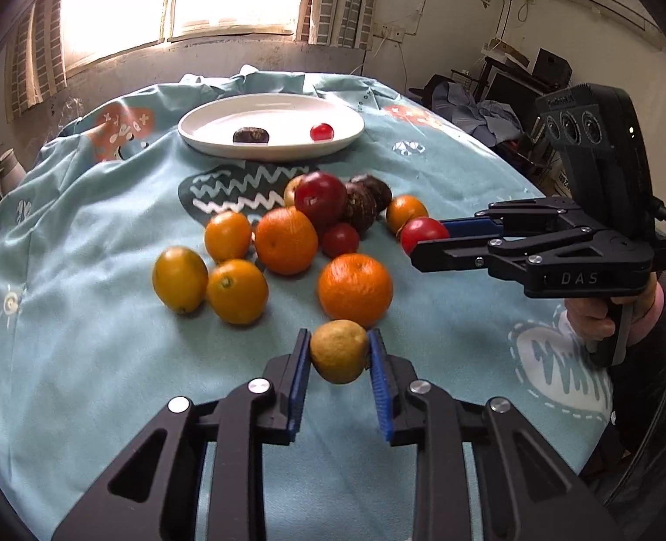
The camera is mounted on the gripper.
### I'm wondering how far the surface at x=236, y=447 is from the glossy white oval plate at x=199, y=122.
398 mm.

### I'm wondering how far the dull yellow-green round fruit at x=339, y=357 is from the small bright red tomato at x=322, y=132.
283 mm.

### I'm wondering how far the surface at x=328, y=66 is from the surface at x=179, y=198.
1178 mm.

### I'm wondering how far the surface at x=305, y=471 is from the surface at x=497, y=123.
1337 mm.

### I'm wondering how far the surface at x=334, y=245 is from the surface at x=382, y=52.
1347 mm.

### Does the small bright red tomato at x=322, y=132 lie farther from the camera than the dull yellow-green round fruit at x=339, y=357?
Yes.

